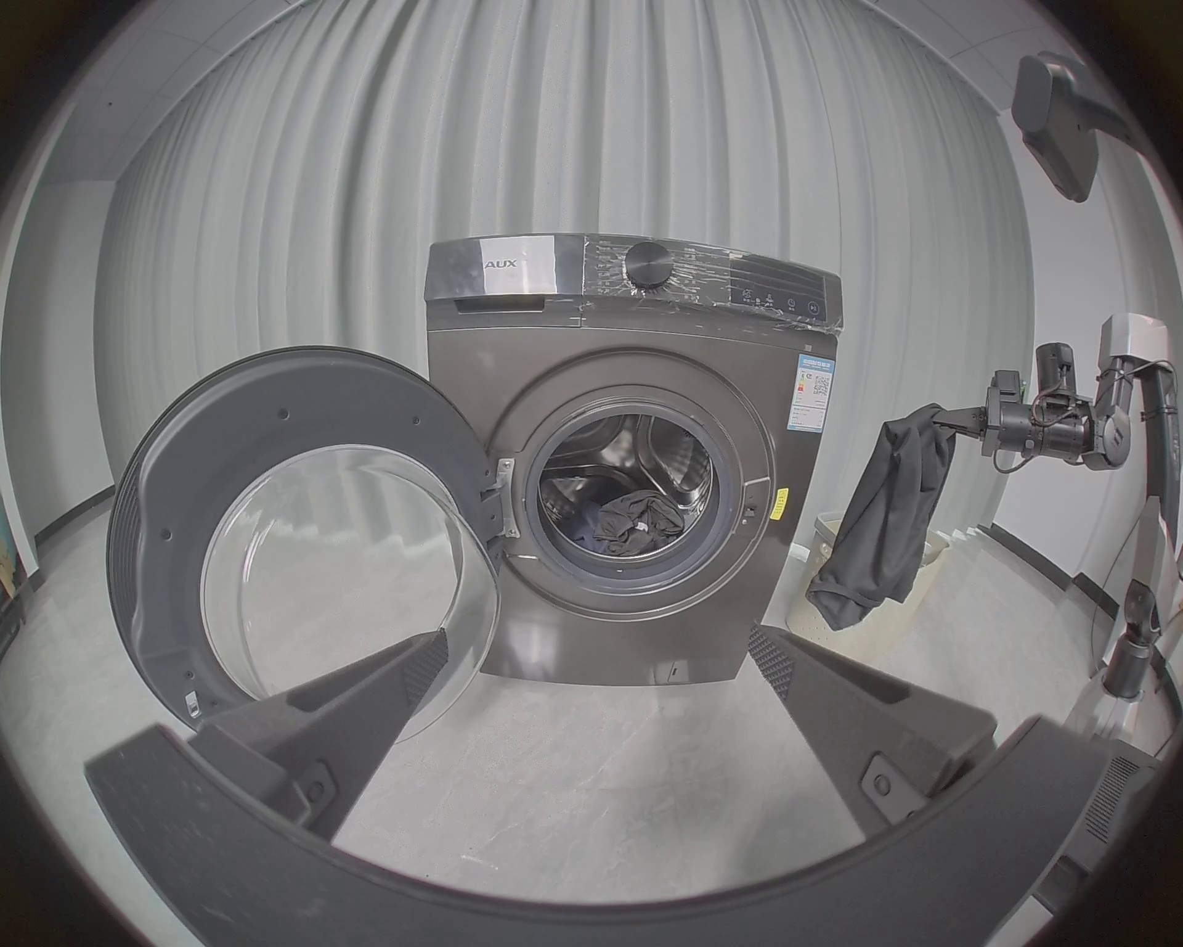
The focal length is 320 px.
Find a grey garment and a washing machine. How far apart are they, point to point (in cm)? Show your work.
Grey garment: at (638, 521), depth: about 69.7 cm
Washing machine: at (359, 471), depth: about 26.0 cm
Gap in the image plane: about 33.8 cm
Depth gap = 69.7 - 26.0 = 43.7 cm
Distance = sqrt(gap in the image plane^2 + depth gap^2) = sqrt(33.8^2 + 43.7^2) = 55.2 cm
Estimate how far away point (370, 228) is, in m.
0.712
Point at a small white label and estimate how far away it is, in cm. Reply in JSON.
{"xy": [815, 373], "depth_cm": 39.6}
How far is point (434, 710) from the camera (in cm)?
27.3
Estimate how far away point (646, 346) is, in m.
0.395
